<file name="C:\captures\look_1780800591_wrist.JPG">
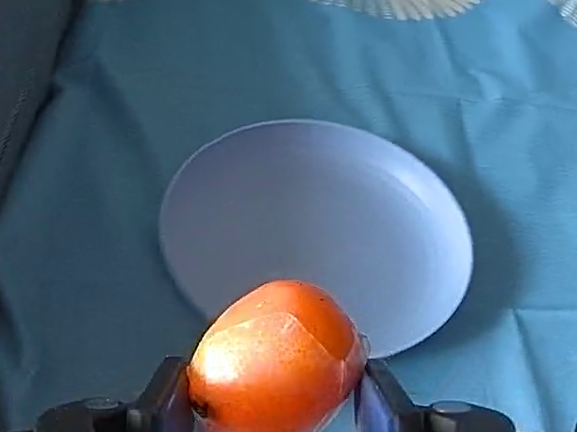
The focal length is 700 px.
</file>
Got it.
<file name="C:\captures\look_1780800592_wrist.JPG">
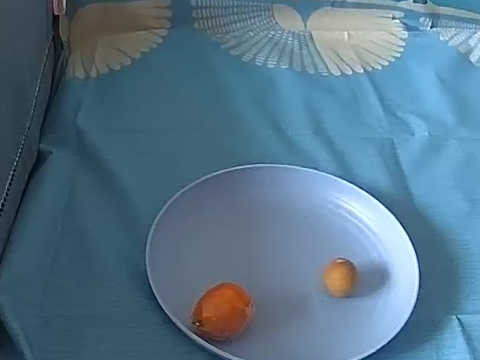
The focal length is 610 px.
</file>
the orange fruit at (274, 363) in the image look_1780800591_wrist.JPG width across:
0.038 metres
